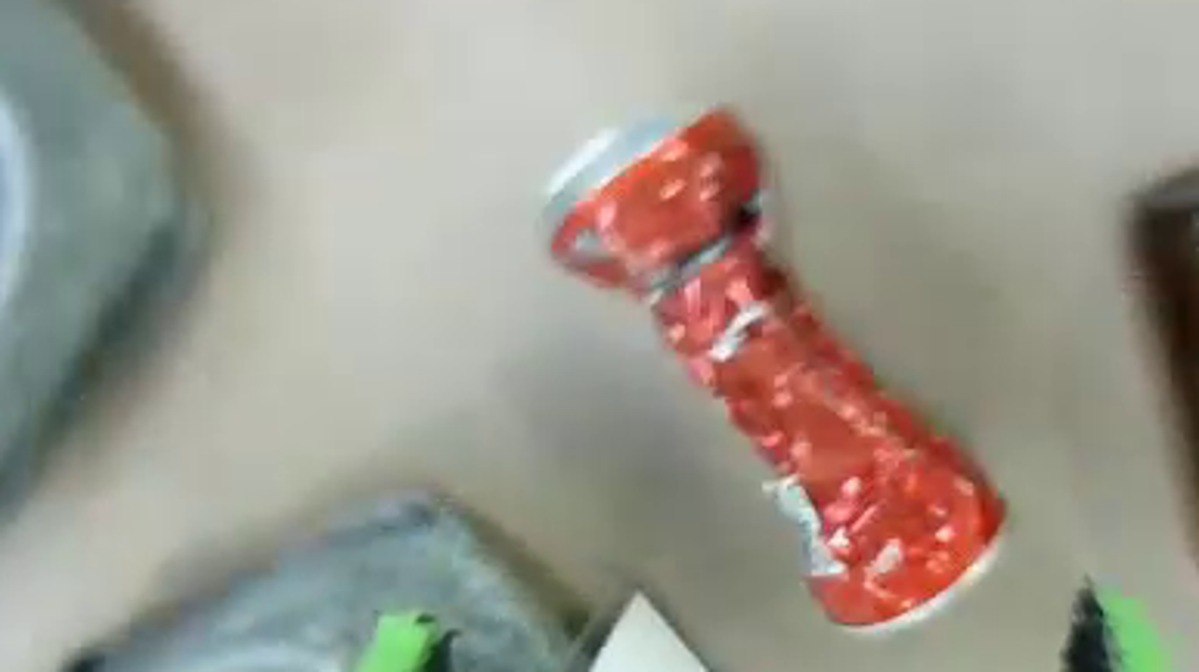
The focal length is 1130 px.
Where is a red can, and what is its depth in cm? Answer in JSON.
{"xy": [658, 209], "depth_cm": 22.1}
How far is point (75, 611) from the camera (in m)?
0.298
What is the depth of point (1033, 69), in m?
0.265
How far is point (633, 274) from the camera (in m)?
0.226
